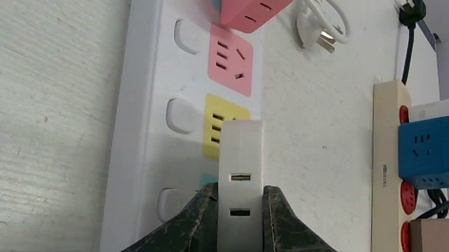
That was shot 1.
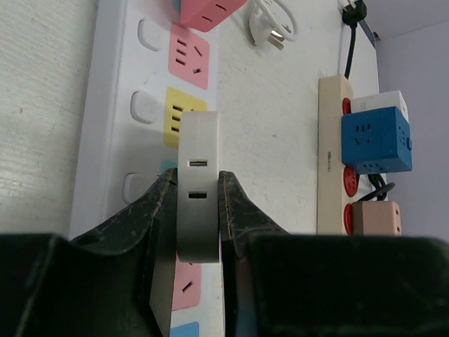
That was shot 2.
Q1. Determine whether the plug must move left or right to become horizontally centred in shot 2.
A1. Left.

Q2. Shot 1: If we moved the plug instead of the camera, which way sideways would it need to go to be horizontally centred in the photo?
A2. Left.

